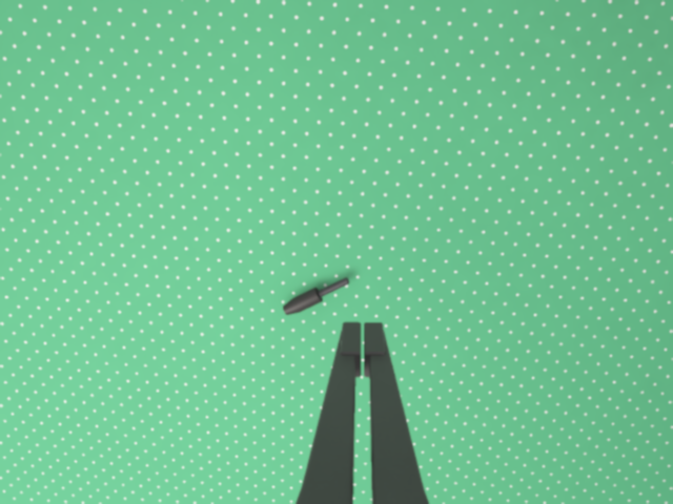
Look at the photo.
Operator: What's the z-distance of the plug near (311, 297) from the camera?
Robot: 11.0 inches
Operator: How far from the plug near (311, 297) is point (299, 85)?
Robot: 4.2 inches
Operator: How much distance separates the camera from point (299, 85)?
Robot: 9.8 inches
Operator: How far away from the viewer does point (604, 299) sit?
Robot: 11.2 inches
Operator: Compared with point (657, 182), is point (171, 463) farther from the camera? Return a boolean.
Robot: true
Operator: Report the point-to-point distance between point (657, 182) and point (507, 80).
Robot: 3.6 inches
